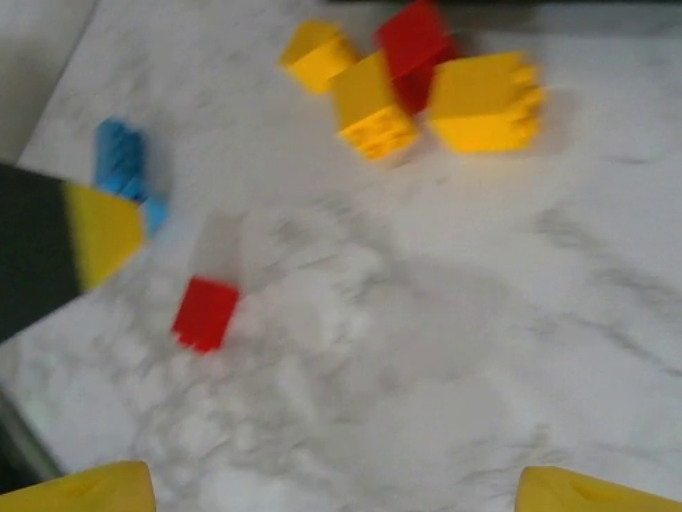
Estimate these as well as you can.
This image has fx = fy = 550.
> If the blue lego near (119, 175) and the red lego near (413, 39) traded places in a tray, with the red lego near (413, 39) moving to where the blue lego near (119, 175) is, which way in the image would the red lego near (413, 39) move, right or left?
left
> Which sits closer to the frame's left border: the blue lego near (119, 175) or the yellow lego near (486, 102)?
the blue lego
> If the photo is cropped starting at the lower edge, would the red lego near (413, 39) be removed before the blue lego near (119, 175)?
no
